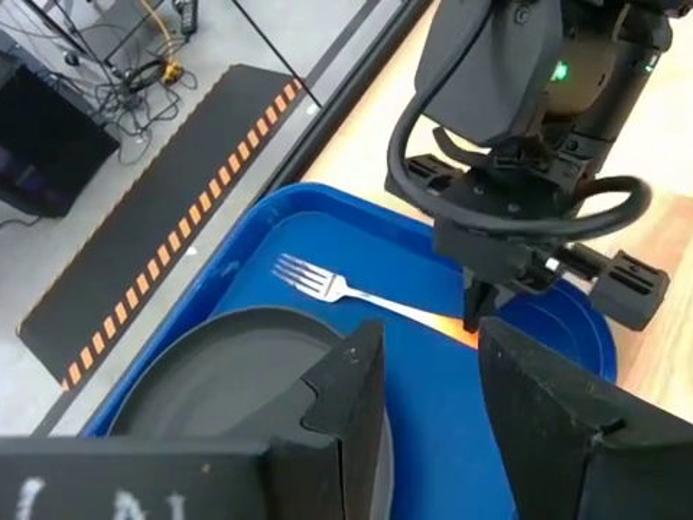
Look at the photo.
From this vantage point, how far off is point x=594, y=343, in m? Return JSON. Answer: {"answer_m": 0.30}
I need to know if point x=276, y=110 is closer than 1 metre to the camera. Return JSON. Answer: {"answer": false}
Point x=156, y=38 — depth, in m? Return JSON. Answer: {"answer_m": 2.97}
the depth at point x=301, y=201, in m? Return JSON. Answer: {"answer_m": 0.47}
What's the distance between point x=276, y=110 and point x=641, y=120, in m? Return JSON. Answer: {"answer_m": 1.93}
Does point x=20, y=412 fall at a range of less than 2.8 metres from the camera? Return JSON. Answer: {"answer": true}
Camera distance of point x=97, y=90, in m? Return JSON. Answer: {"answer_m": 2.88}
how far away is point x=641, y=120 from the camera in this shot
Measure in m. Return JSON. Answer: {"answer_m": 0.38}
